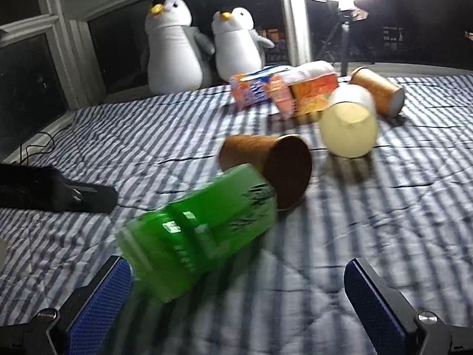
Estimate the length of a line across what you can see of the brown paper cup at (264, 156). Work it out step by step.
Actual size ≈ 9.5 cm
Edges: (234, 135), (307, 186)
Size in the image = √((307 - 234)² + (186 - 135)²) = 89 px
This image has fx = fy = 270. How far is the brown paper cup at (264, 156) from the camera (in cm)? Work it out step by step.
Depth = focal length · actual size / size in the image = 270 · 9.5 / 89 = 28.8 cm
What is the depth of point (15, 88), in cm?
59.3
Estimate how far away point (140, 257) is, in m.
0.178
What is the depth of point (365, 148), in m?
0.312
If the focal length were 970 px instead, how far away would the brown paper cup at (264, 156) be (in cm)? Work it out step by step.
Depth = focal length · actual size / size in the image = 970 · 9.5 / 89 = 103.5 cm
